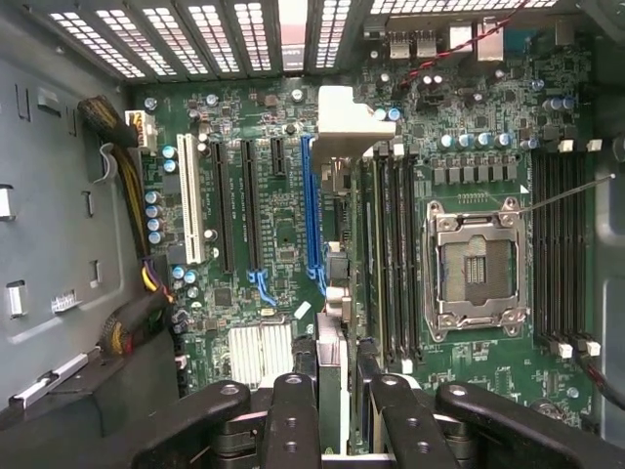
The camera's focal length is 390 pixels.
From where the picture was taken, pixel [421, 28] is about 24.4 cm away.
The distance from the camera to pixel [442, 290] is 27.6 cm.
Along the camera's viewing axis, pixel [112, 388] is 17.4 cm out.
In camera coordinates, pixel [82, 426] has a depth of 15.5 cm.
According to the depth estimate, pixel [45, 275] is 17.0 cm from the camera.
